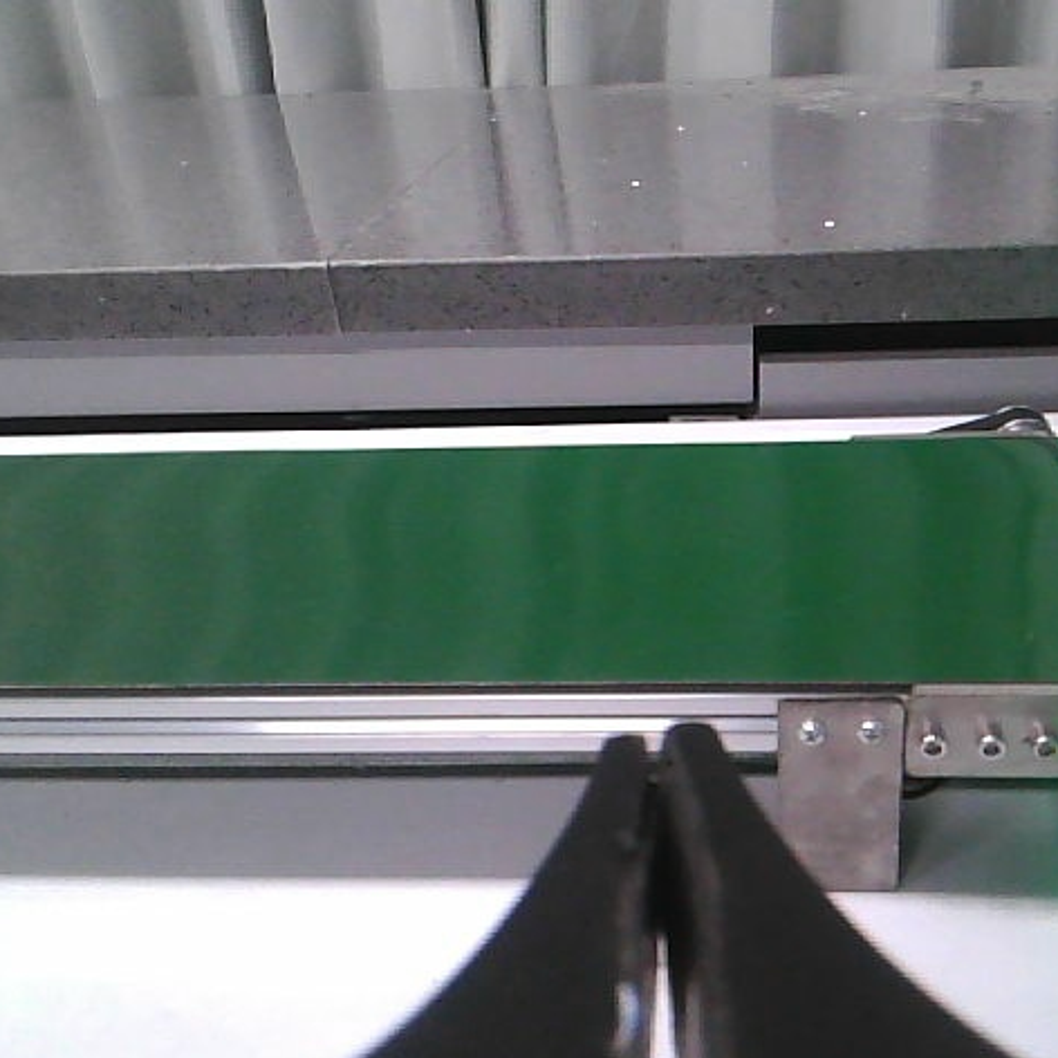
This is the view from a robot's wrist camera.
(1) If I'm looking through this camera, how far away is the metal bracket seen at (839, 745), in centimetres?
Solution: Approximately 29.7 cm.
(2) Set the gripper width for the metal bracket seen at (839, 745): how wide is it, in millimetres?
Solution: Approximately 33 mm.
